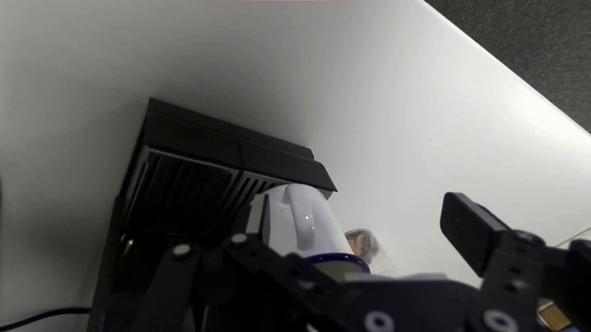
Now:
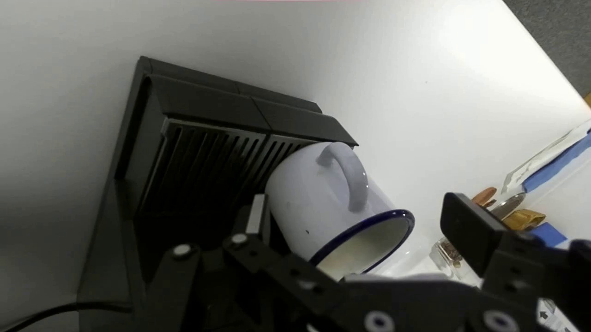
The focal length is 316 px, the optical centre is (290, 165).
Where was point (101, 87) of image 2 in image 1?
[117, 120]
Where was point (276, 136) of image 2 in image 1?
[249, 173]
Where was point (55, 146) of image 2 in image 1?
[77, 165]
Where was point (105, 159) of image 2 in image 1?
[116, 180]
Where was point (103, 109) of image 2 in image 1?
[117, 138]
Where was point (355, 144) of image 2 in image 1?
[334, 189]
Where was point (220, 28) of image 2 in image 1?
[218, 79]
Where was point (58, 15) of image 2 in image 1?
[89, 65]
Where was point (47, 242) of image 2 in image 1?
[63, 247]
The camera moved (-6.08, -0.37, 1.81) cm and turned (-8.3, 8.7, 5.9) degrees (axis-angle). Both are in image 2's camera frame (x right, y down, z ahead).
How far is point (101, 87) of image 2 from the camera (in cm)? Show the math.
In image 1: (117, 120)
Lens distortion: small
Without the rotation = (117, 120) rotated by (8.3, -8.7, -5.9) degrees = (35, 88)
Disparity in x = 35 - 101 = -66 px
Pixels from centre = 35 - 290 = -255 px
Depth = (focal length * move right - pixels from centre * move ahead) / disparity = (316 * (-6.08) - (-255) * 1.81) / (-66) = (-1921.28 - (-461.55)) / (-66) = -1459.73 / (-66) = 22.1 cm
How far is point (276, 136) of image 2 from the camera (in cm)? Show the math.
In image 1: (249, 173)
Lens distortion: small
Without the rotation = (249, 173) rotated by (8.3, -8.7, -5.9) degrees = (197, 133)
Disparity in x = 197 - 276 = -79 px
Pixels from centre = 197 - 290 = -93 px
Depth = (focal length * move right - pixels from centre * move ahead) / disparity = (316 * (-6.08) - (-93) * 1.81) / (-79) = (-1921.28 - (-168.33)) / (-79) = -1752.95 / (-79) = 22.2 cm
